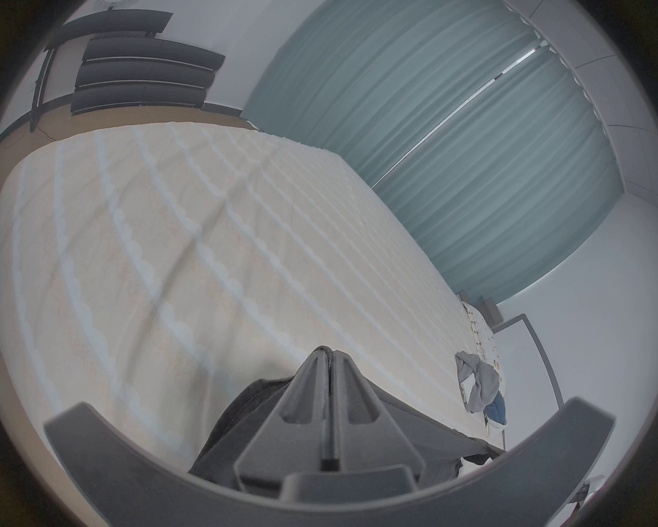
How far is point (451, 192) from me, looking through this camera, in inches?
Estimated at 45.7 in.
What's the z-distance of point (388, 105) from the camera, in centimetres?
The camera is 102.3 cm from point (388, 105).
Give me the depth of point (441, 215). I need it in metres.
Looks like 1.266 m.
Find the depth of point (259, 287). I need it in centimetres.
Point (259, 287) sits about 21.9 cm away.
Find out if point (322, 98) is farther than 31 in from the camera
Yep
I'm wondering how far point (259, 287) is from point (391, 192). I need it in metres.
About 1.415 m, straight-line.
